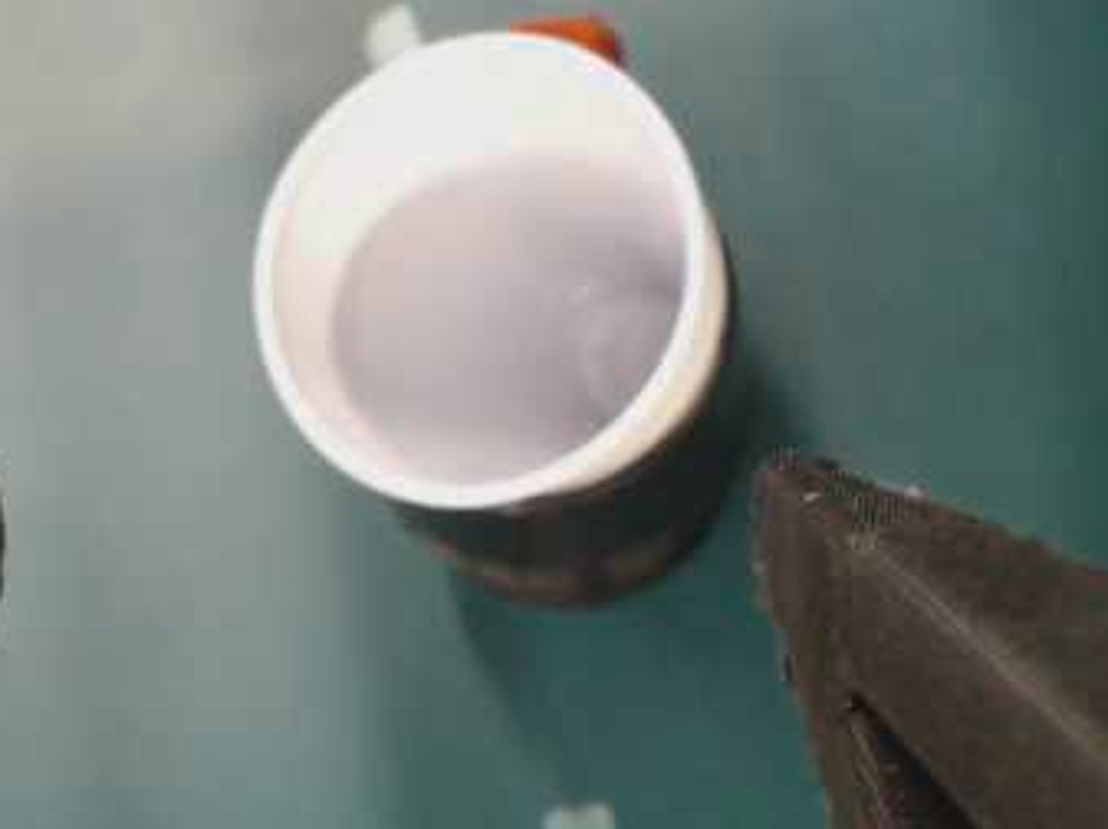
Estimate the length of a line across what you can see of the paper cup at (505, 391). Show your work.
Real size ~ 9.9 cm
Edge pixels: (447, 37), (540, 598)
Size in the image = sqrt((540 - 447)**2 + (598 - 37)**2) = 569 px
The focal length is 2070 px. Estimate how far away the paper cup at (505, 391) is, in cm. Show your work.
Distance from the camera = focal length * real size / size in the image = 2070 * 9.9 / 569 = 36.0 cm
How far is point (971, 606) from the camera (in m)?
0.089
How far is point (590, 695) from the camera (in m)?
0.394
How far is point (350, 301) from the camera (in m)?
0.362
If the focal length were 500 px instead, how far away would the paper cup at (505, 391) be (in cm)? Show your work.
Distance from the camera = focal length * real size / size in the image = 500 * 9.9 / 569 = 8.7 cm
